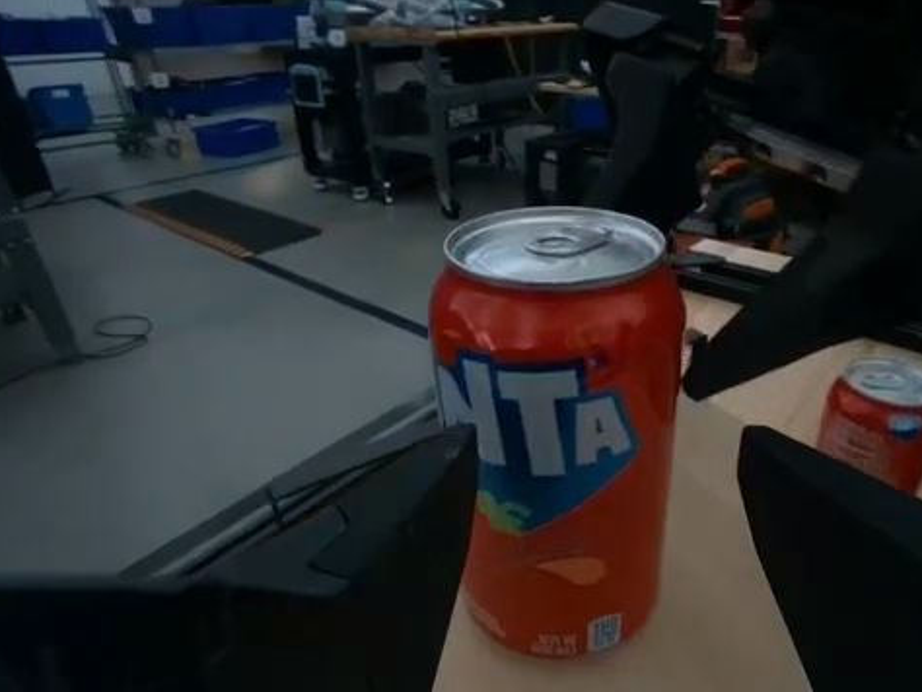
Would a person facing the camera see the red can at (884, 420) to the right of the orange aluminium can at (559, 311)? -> No.
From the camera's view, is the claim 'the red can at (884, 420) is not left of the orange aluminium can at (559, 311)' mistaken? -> No.
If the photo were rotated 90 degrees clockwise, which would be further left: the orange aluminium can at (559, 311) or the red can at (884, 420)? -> The red can.
